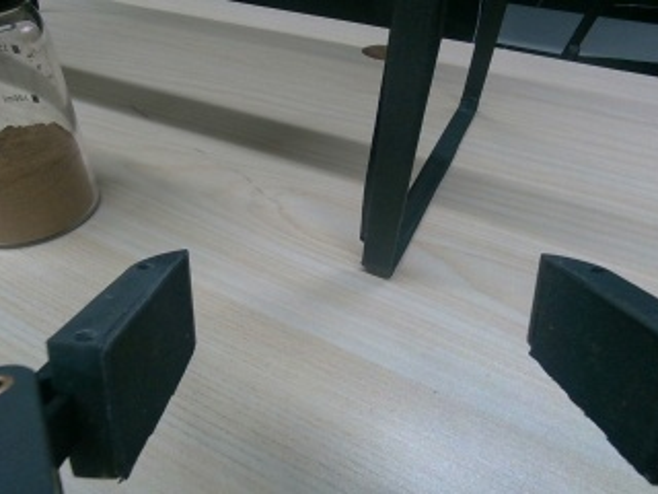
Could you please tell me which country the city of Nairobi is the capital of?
Kenya
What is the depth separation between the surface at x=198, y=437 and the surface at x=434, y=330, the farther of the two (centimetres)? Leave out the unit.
2.2
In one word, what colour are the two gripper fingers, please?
Black
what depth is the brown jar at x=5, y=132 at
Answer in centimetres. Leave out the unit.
9.8
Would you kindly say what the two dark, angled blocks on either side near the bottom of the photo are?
They are the two fingers of a gripper.
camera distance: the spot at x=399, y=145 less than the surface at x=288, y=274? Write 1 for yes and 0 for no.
1
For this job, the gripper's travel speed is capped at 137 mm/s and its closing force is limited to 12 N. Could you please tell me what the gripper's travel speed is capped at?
The gripper's travel speed is capped at 137 mm/s.
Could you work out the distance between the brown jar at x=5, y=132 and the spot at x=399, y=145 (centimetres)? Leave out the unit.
8.8
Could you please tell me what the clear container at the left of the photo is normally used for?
It is normally used for holding or storing contents such as powder.
